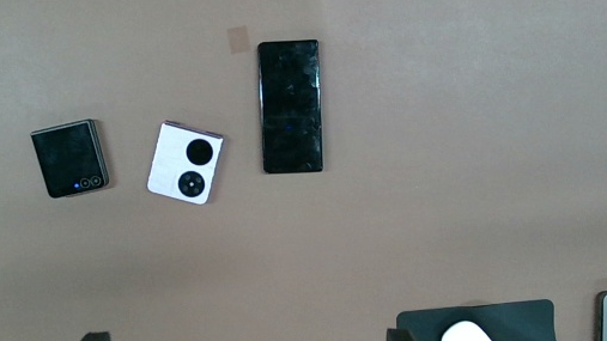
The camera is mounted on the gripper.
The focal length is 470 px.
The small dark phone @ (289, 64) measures 2.8 inches across.
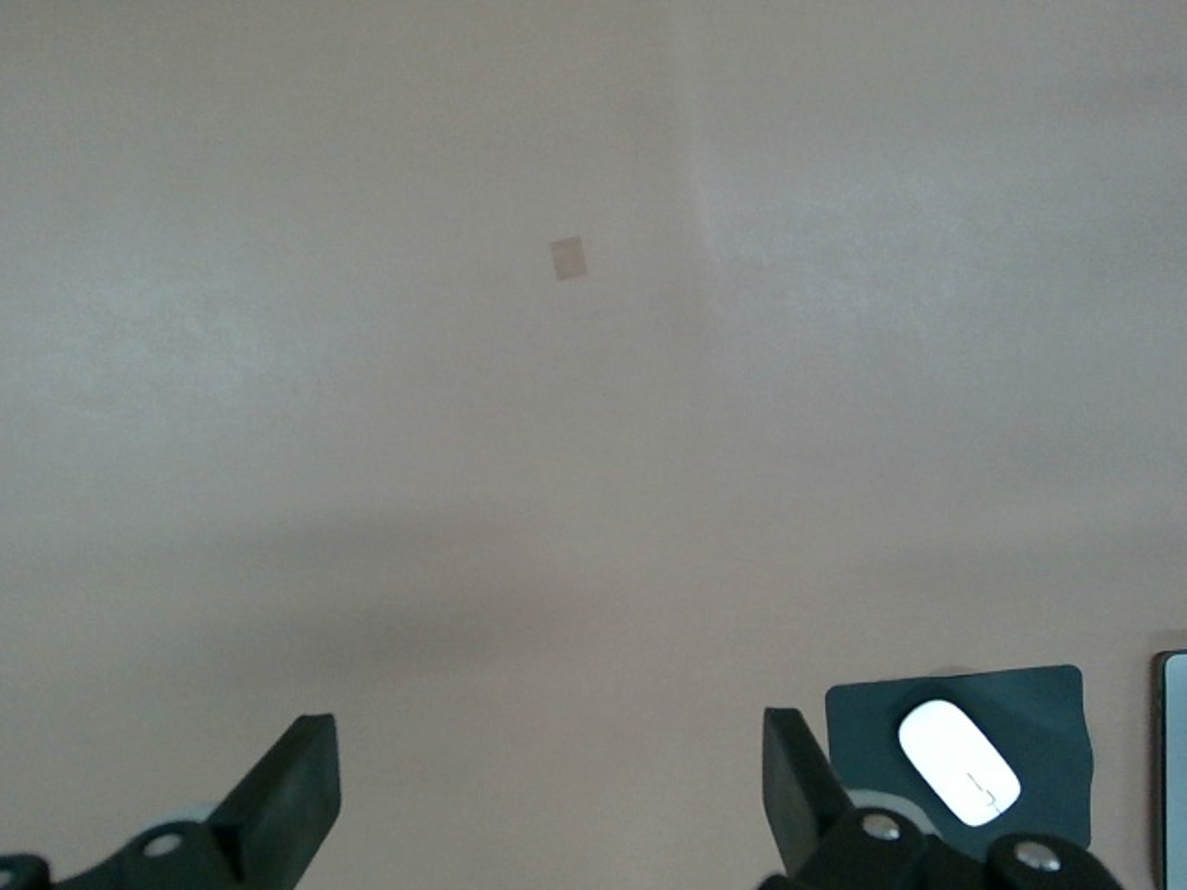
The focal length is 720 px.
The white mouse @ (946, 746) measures 2.3 inches across.
